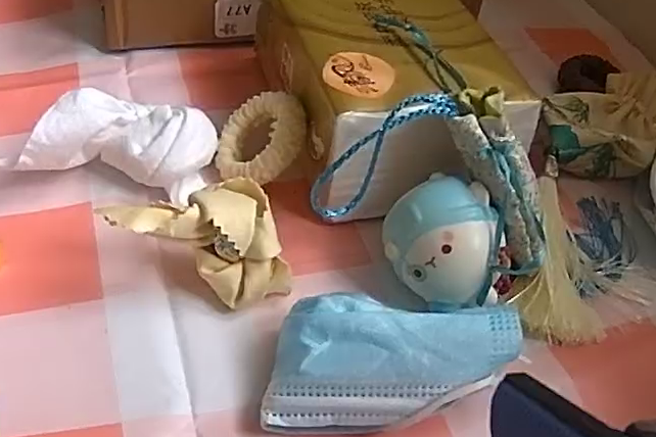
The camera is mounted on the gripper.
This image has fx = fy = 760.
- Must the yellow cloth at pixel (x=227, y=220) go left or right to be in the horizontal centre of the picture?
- Right.
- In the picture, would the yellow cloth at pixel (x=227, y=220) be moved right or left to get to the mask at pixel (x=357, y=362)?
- Right.
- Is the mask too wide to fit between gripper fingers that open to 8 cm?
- No.
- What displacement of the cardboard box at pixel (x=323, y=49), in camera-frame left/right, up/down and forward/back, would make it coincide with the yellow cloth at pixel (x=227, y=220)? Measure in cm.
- 4.0 cm left / 7.2 cm down / 4.8 cm back.
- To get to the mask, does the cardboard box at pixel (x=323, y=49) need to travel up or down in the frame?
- Down.
